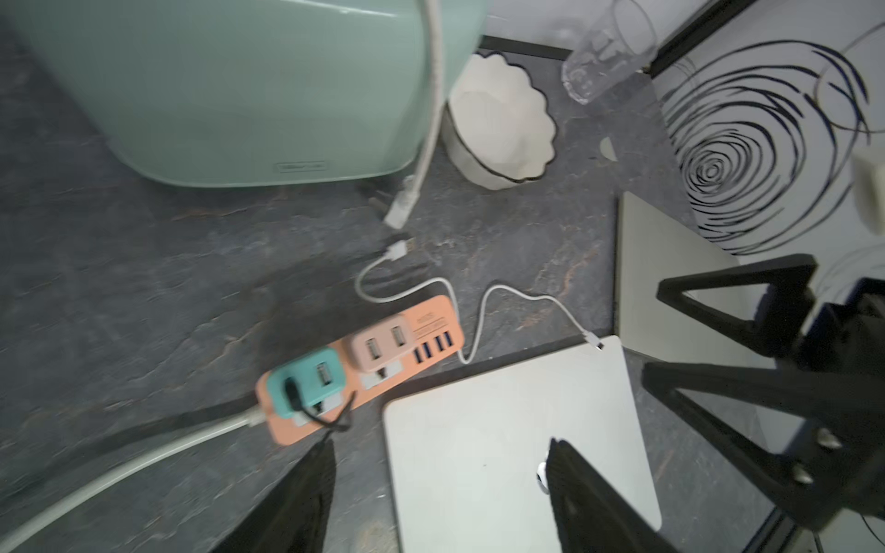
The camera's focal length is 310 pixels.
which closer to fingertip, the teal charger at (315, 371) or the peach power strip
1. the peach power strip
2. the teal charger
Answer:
2
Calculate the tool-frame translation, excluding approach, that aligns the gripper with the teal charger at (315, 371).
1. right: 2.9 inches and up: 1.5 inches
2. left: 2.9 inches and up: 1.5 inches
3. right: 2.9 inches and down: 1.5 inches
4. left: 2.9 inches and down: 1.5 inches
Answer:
4
